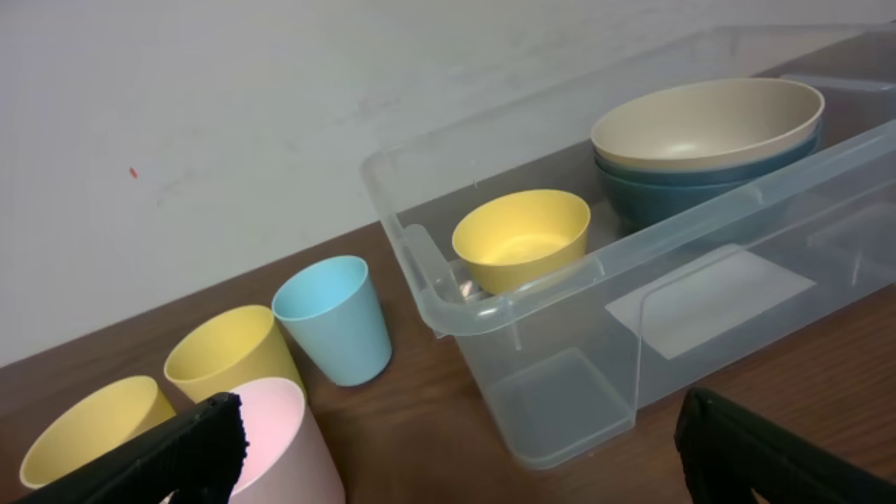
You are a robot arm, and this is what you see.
### In this wrist-cam shot, is the yellow bowl at 518,238 right of the fingers? True or false?
true

### Is the pink cup at 290,475 leftward or rightward of the gripper?
left

### How far does the hand have to reach forward to get level with the pink cup at 290,475?
78 mm

### If I wanted my jaws lined up with the yellow cup at 126,408, how far would I slide sideways?
left 221 mm

### Report the distance the yellow bowl at 518,238 lies ahead of the fingertips along the gripper's heading.
337 mm

